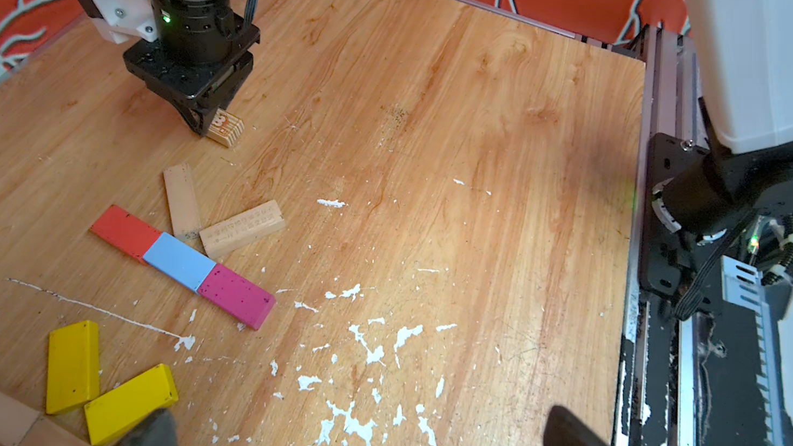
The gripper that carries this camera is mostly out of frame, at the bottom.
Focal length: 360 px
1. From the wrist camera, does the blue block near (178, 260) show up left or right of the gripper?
Easy: left.
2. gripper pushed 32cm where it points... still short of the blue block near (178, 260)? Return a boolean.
False
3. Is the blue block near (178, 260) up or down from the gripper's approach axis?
Go down.
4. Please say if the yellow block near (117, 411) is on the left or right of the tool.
Confirmed: left.
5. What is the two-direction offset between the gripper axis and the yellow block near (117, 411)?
It's 180mm left and 153mm down.
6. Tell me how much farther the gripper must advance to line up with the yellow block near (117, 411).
118mm.
